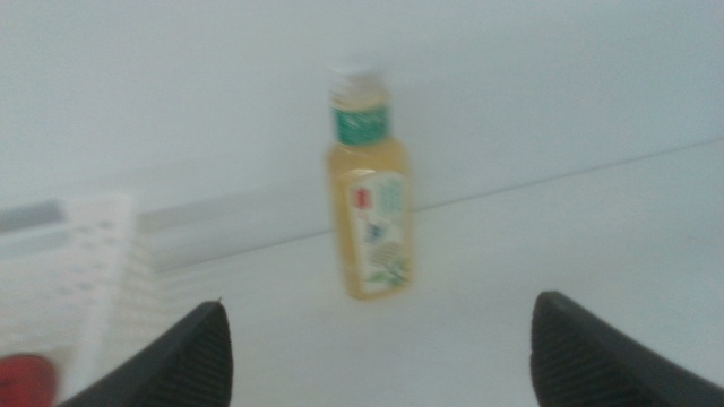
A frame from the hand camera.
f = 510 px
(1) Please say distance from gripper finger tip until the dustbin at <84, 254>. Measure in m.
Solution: About 0.333 metres.
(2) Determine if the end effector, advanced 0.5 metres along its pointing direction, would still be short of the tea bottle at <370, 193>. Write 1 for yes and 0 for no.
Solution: 0
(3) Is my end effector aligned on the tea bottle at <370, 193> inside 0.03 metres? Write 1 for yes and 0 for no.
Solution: 0
